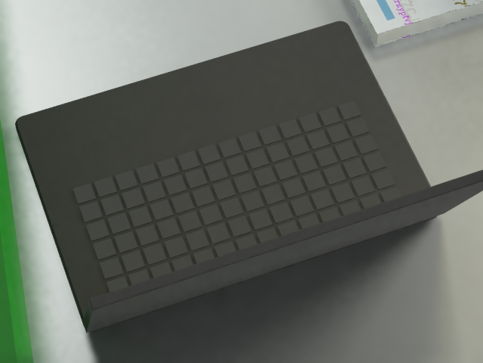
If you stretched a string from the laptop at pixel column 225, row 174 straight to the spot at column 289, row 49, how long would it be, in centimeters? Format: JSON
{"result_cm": 14.5}
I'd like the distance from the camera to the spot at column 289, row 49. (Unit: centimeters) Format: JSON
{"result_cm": 125.5}
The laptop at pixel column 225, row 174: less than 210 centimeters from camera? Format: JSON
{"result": true}
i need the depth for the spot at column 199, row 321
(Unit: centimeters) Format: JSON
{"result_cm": 113.0}
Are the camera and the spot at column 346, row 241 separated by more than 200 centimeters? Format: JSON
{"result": false}
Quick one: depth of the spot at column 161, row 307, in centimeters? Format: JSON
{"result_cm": 112.1}
